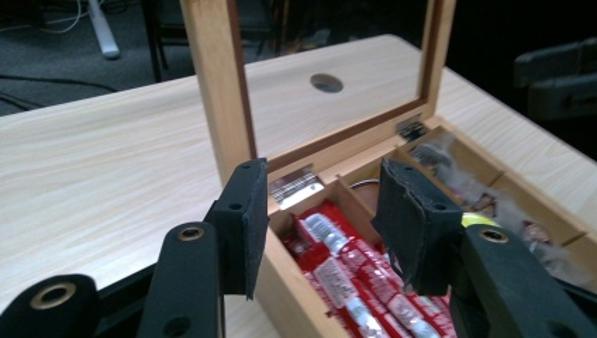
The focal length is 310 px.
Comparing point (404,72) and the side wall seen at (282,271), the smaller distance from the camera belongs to the side wall seen at (282,271).
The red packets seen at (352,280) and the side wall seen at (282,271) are 1.7 in apart.
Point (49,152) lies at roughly 11.2 in from the camera.
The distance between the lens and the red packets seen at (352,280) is 7.2 in.
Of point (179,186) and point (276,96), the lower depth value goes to point (276,96).
